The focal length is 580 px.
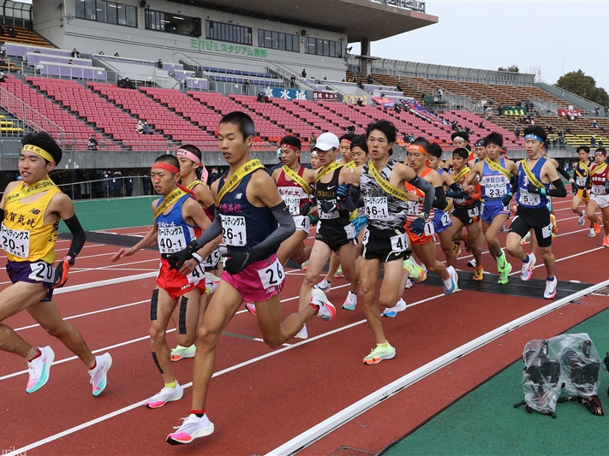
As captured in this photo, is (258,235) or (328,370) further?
(328,370)

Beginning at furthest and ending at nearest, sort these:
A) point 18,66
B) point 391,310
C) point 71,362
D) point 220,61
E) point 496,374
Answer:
1. point 220,61
2. point 18,66
3. point 391,310
4. point 71,362
5. point 496,374

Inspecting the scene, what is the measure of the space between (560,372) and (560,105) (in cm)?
7103

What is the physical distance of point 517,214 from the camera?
902cm

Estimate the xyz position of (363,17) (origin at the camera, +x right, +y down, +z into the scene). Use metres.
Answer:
(5.24, -18.70, 51.88)

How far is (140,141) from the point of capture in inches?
1202

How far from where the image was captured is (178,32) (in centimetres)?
4425

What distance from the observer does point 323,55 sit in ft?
176

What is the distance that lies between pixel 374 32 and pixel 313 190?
52.4m

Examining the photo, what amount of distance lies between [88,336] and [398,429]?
4534 millimetres

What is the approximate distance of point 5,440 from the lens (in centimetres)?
450

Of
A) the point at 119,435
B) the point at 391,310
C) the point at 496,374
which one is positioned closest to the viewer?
the point at 119,435

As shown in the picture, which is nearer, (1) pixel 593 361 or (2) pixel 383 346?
(1) pixel 593 361

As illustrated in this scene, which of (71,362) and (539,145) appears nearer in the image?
(71,362)

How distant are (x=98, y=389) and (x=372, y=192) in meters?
3.36

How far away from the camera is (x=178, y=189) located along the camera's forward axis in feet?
18.5

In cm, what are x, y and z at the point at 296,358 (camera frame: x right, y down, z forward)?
(-8, 140, 628)

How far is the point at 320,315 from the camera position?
588 cm

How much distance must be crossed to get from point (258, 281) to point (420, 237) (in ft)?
14.2

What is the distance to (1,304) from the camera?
15.7 ft

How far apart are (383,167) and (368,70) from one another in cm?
5573

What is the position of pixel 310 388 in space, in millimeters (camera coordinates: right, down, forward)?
(55, 1473, 5344)

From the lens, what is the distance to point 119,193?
3014 cm
